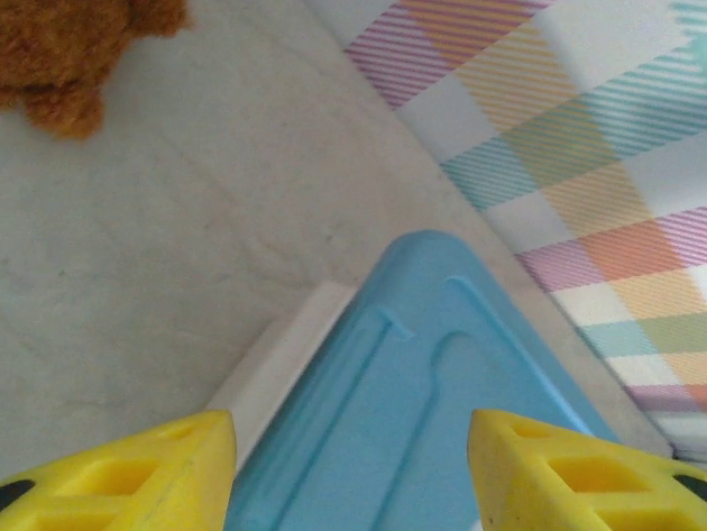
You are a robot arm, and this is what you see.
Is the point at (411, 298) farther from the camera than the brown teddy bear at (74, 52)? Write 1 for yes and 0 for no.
0
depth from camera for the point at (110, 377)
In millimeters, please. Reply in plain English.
Relative to the camera, the point at (110, 377) sits at a depth of 278mm.
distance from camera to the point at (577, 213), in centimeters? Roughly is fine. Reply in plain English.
The distance between the lens and the point at (577, 213) is 52cm.
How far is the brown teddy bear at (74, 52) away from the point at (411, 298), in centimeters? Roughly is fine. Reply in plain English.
The brown teddy bear at (74, 52) and the point at (411, 298) sit about 23cm from each other.
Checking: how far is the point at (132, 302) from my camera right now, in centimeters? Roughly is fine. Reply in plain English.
In camera coordinates, the point at (132, 302) has a depth of 29cm.
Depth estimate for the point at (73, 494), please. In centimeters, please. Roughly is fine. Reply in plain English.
The point at (73, 494) is at a depth of 6cm.
